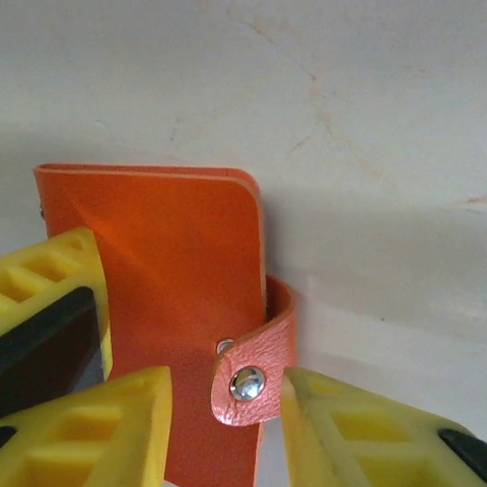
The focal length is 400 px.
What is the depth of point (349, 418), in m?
0.07
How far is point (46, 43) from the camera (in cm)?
11.3
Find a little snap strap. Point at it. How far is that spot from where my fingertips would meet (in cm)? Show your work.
Where the fingertips would meet: pixel (227, 386), depth ≈ 9.4 cm
Little snap strap: pixel (249, 380), depth ≈ 10.4 cm
Ahead = object depth - fingertip depth = 10.4 - 9.4 = 1.0 cm
Right of the fingertips ≈ 0.6 cm
Down from the fingertips ≈ 0.2 cm
Total distance = √(ahead² + right² + down²) = √(1.0² + 0.6² + 0.2²) = 1.2 cm
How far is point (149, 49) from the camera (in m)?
0.10
